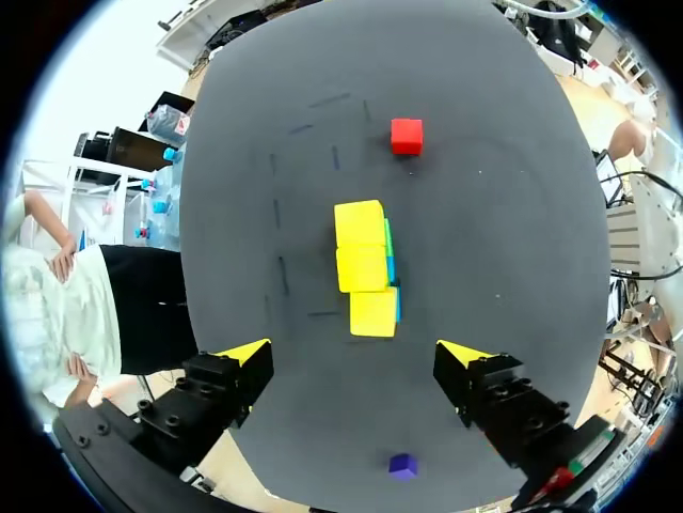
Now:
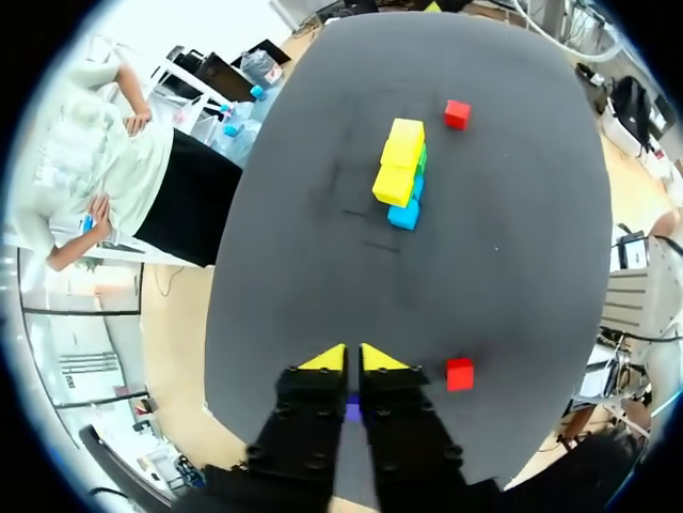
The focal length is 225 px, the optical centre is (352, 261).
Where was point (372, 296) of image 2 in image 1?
[381, 388]
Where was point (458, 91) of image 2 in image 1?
[393, 99]
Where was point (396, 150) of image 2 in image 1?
[356, 265]
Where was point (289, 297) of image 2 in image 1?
[298, 407]
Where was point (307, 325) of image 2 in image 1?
[328, 424]
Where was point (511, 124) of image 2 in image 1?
[474, 121]
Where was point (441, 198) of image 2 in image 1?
[420, 263]
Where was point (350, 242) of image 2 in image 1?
[335, 345]
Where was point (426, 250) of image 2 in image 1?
[421, 329]
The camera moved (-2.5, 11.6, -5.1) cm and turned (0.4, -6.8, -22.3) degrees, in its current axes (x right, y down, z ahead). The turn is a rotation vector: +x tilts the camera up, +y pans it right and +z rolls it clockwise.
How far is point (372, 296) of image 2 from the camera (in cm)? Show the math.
Same point in image 1: (381, 388)
Lens distortion: too large to triangulate
Depth by eye ~ 28.7 cm
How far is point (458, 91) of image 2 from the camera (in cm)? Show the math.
Same point in image 1: (393, 99)
Lens distortion: too large to triangulate
Depth by eye ~ 26.2 cm
